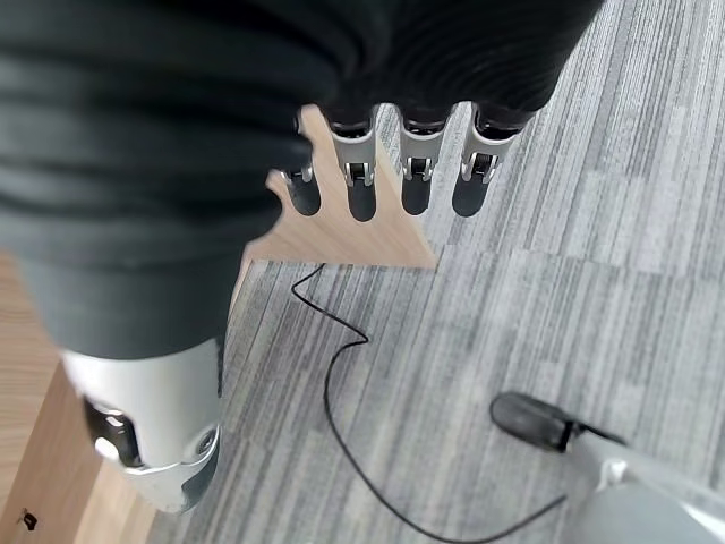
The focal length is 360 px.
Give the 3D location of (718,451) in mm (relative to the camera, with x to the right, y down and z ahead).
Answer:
(499, 218, 469)

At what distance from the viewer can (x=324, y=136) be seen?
319 millimetres

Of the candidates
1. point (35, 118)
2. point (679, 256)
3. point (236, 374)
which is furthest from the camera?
point (236, 374)

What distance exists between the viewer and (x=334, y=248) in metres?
0.609

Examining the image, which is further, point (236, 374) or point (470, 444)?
point (236, 374)

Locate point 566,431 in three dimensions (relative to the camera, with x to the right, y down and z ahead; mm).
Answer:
(320, 206, 520)

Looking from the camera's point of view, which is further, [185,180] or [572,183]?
[572,183]

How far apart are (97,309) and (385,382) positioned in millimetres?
622

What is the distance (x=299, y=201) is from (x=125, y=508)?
0.797 m

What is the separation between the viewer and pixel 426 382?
0.627 metres

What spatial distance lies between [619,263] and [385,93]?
65.5 centimetres

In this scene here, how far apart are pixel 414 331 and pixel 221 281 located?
60.8 centimetres

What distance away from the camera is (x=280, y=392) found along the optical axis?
0.715 metres

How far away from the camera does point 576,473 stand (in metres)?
0.521

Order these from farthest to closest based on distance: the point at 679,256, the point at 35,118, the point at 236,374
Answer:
the point at 236,374 → the point at 679,256 → the point at 35,118

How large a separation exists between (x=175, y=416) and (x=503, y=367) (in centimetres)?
60.4

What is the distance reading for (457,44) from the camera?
0.067m

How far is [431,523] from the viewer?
22.39 inches

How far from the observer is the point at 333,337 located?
706mm

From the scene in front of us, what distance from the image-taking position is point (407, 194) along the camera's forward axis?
0.167 metres

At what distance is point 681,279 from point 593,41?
0.484 meters

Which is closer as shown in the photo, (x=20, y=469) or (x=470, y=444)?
(x=470, y=444)

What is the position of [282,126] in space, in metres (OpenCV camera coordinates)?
(-0.011, -0.029, 0.063)
